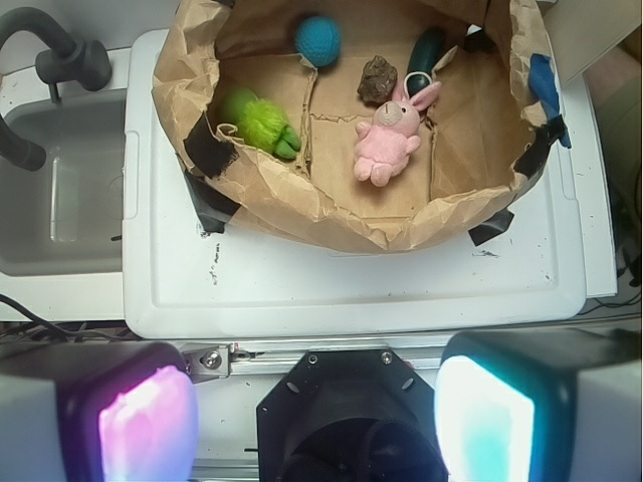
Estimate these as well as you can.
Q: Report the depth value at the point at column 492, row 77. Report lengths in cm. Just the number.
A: 28.2
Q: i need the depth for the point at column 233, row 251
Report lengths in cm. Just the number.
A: 29.0
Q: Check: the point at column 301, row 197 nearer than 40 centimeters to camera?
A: yes
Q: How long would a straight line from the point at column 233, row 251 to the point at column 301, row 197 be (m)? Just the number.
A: 0.135
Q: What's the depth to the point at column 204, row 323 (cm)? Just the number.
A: 28.5
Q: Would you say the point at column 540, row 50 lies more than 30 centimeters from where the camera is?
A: no
